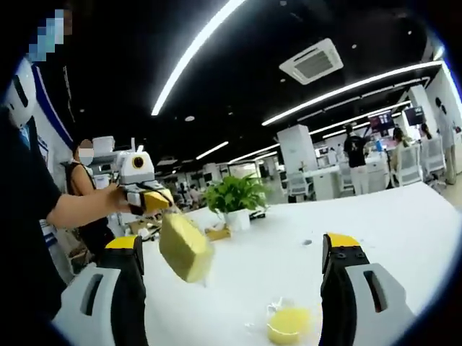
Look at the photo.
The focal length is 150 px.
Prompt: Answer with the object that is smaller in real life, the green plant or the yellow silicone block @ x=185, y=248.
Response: The yellow silicone block.

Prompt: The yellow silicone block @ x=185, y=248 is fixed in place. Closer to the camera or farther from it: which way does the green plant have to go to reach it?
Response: Closer.

